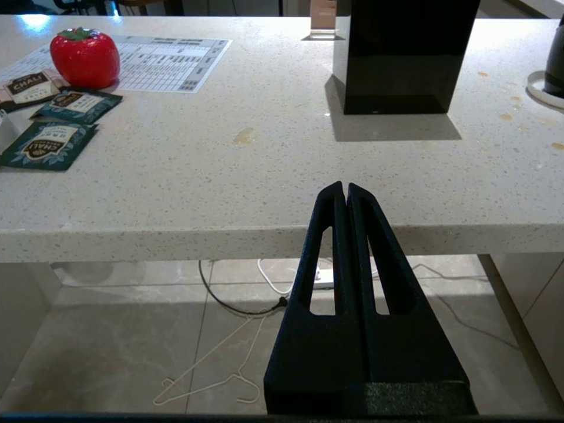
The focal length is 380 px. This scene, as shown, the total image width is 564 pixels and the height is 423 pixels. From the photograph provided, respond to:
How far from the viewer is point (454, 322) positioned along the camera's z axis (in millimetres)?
1217

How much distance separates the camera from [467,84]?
1.756 ft

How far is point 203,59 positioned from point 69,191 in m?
0.34

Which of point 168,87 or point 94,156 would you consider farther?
point 168,87

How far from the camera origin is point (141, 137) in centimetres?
44.8

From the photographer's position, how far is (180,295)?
1.38 meters

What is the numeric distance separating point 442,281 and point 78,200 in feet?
4.18

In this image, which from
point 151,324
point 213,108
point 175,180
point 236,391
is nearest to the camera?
point 175,180

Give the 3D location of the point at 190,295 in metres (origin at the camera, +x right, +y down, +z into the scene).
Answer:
(-0.323, 0.304, 1.376)

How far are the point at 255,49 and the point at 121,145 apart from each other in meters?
0.33

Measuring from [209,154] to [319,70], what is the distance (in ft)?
0.87

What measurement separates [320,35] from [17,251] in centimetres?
59.3

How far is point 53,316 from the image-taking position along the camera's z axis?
4.399 feet

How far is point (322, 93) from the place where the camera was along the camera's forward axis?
0.53 meters

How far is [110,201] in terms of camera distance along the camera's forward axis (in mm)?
365

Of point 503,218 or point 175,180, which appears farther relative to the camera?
point 175,180

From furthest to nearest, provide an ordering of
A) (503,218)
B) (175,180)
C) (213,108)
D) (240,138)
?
1. (213,108)
2. (240,138)
3. (175,180)
4. (503,218)

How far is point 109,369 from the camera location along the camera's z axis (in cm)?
119.1

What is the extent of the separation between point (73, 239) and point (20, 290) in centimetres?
109.9

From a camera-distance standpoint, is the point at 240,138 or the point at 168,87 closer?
the point at 240,138

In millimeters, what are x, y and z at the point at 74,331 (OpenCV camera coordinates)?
(-688, 399, 1296)

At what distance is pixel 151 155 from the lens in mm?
420

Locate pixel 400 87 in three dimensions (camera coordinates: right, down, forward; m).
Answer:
(0.148, -0.153, 0.453)
